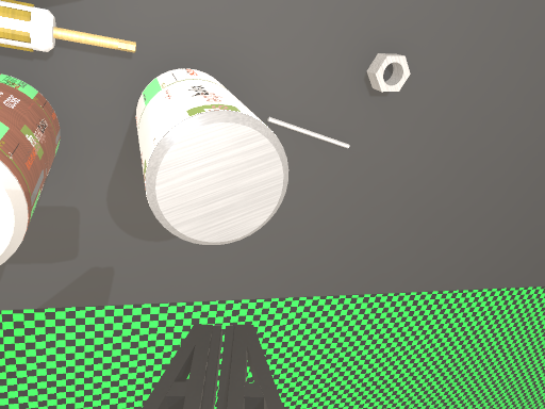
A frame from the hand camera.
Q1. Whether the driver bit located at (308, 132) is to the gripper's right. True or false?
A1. True.

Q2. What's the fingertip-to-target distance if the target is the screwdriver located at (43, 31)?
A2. 20.8 centimetres.

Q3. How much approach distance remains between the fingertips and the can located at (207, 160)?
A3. 9.4 centimetres.

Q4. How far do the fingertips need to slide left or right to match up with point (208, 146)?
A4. Left 1.5 centimetres.

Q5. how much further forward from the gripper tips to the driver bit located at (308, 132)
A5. 23.2 centimetres.

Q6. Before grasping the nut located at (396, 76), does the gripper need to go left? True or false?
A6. False.

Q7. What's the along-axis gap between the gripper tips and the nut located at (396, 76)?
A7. 25.5 centimetres.

